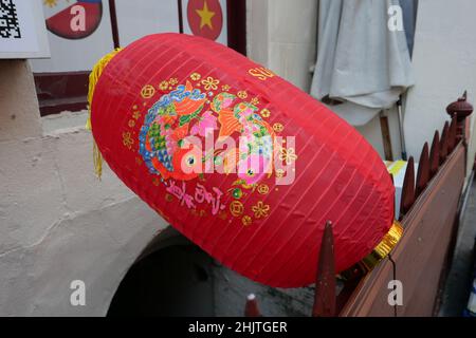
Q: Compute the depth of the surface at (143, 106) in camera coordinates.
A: Around 29.3 inches
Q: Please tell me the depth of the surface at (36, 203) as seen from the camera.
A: Around 47.0 inches
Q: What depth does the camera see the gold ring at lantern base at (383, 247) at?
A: Around 31.3 inches
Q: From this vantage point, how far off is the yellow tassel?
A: Around 33.4 inches
